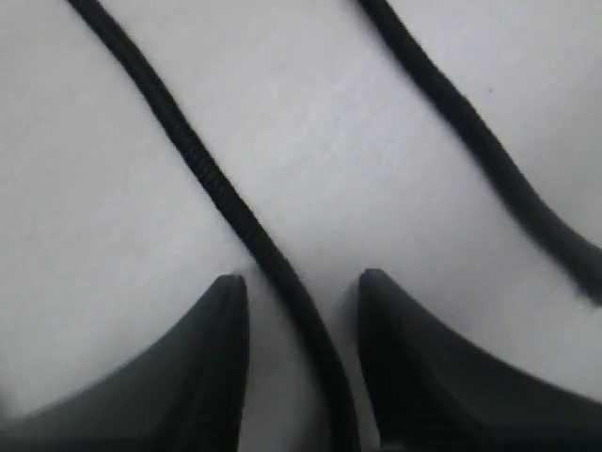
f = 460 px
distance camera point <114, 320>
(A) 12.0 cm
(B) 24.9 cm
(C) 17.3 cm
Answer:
A
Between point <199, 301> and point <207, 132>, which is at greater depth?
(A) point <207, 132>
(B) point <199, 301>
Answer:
A
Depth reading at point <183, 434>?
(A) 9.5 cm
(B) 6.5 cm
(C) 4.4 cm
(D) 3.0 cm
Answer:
B
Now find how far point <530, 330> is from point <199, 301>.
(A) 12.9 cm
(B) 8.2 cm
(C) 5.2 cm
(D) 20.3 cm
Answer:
B
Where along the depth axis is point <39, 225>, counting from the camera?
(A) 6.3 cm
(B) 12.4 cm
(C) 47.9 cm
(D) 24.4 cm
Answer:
B
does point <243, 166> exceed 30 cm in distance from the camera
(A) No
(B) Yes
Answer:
A
